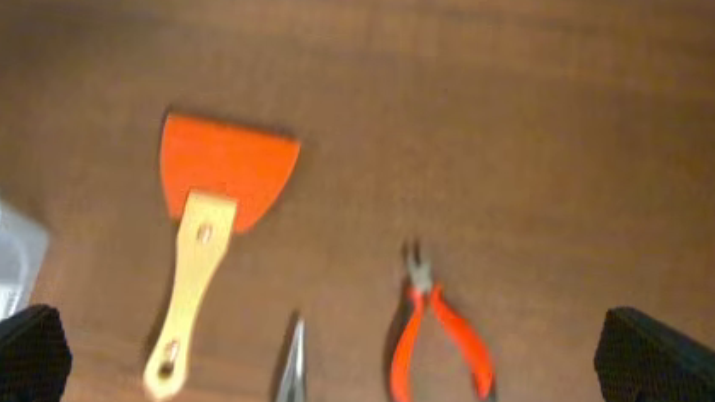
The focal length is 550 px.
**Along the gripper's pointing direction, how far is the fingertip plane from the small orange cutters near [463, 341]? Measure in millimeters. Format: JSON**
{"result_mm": 207}

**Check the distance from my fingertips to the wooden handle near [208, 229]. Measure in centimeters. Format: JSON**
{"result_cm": 29.4}

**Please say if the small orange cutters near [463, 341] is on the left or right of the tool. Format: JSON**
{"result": "right"}

